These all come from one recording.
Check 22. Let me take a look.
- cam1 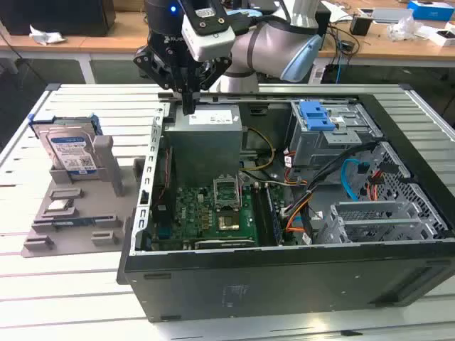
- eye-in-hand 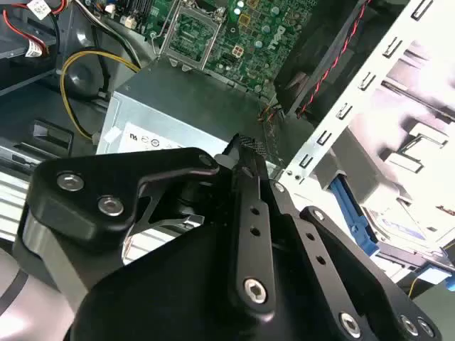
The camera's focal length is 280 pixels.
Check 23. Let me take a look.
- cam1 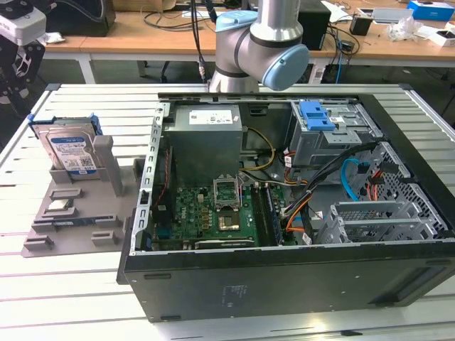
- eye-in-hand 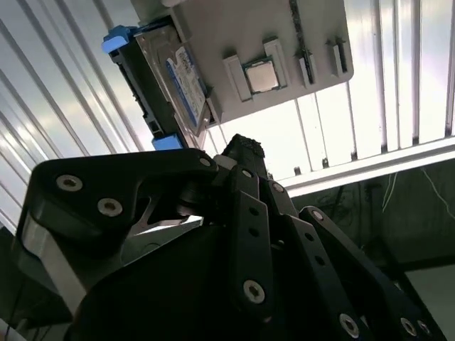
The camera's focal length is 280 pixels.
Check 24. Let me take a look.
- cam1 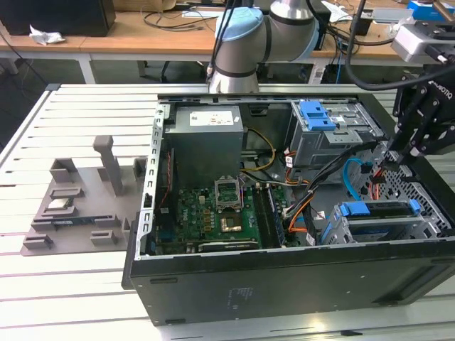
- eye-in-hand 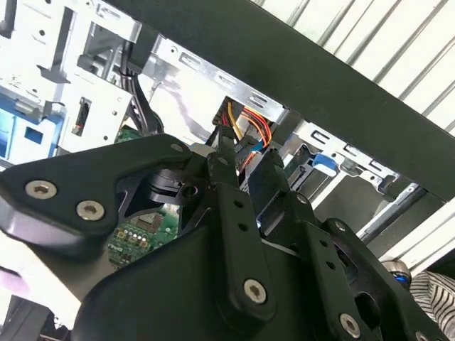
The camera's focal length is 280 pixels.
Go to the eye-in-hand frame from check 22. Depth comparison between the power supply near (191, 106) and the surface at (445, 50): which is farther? surface at (445, 50)
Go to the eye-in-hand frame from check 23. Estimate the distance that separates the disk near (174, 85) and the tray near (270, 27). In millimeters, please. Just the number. 148
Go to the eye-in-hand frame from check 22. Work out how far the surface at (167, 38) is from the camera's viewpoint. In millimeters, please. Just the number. 292
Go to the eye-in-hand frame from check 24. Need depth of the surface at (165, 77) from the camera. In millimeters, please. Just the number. 330
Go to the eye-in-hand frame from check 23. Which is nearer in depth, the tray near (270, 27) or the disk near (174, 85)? disk
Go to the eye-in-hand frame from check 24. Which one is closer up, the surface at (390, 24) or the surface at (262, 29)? surface at (262, 29)
